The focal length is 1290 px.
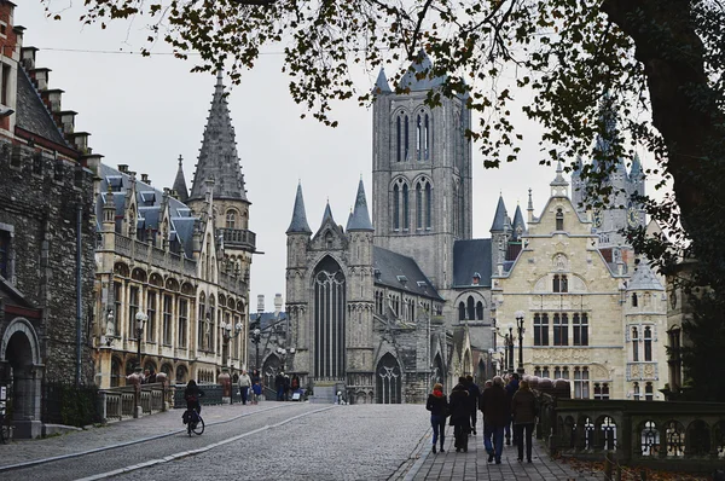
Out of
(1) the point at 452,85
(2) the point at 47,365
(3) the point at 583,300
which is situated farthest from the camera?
(3) the point at 583,300

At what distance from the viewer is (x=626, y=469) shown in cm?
2095

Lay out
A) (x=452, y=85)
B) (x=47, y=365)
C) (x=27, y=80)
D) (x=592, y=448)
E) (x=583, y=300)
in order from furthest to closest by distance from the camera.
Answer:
(x=583, y=300)
(x=27, y=80)
(x=47, y=365)
(x=592, y=448)
(x=452, y=85)

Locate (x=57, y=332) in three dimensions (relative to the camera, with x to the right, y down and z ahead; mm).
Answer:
(-7910, 2397, 33469)

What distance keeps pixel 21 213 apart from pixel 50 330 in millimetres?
3135

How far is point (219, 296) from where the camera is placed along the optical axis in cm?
7325

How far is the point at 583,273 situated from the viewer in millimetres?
79812

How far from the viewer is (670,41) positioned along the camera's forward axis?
618 inches

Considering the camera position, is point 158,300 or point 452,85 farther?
point 158,300

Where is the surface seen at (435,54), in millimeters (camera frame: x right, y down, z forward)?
(1054, -2674, 18609)

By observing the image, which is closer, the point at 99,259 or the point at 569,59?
the point at 569,59

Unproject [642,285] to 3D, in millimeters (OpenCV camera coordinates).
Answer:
(16942, 2744, 78188)

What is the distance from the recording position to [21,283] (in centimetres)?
3195

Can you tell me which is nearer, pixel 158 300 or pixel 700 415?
pixel 700 415

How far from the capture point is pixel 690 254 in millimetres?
17812

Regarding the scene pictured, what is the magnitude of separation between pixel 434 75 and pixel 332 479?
621 cm

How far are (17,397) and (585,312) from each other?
177ft

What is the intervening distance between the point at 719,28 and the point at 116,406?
23.5 m

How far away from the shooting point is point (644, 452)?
74.6 ft

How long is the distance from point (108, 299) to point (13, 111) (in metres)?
23.1

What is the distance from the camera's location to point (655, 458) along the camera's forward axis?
2148cm

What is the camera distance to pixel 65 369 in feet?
111

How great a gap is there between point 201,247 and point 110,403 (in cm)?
3349
